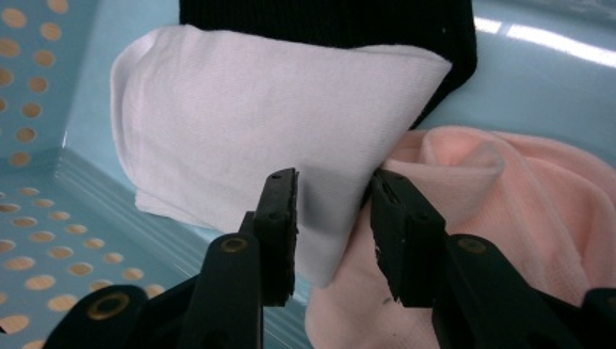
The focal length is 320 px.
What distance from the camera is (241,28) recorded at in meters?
0.129

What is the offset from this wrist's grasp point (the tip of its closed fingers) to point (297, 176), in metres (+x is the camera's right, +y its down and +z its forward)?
(-0.012, -0.006, -0.018)

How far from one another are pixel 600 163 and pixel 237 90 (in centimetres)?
11.9

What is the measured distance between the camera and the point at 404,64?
99 mm

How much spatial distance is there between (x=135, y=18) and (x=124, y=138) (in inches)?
2.82

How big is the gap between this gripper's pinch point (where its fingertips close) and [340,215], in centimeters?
1.8

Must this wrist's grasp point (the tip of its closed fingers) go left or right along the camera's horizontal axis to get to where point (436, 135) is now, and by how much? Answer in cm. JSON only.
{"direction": "right", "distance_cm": 3.0}

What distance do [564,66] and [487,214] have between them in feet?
0.205

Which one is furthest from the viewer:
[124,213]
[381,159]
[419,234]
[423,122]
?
[124,213]

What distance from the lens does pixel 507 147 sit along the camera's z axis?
0.334ft

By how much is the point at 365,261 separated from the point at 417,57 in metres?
0.065

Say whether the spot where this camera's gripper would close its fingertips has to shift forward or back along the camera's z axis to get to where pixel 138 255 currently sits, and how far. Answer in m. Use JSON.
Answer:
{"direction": "forward", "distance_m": 0.054}

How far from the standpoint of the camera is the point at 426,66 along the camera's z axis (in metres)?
0.097

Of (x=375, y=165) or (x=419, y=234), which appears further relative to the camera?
(x=375, y=165)

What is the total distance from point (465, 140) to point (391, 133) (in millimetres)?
29

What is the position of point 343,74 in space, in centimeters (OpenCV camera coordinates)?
(1.2, -3.3, 10.5)

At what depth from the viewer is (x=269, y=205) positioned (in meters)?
0.077

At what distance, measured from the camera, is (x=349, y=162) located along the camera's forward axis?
90 millimetres

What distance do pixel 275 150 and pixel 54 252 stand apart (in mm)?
125

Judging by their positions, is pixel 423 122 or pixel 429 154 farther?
pixel 423 122

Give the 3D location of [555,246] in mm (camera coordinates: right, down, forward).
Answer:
(74, 22, 93)

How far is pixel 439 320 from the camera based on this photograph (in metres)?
0.070

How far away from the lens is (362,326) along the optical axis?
4.55 inches

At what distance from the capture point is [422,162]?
0.093 m

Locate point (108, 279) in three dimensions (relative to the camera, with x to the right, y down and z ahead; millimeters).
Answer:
(-91, 48, 143)

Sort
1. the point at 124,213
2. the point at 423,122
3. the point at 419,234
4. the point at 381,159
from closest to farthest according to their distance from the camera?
1. the point at 419,234
2. the point at 381,159
3. the point at 423,122
4. the point at 124,213
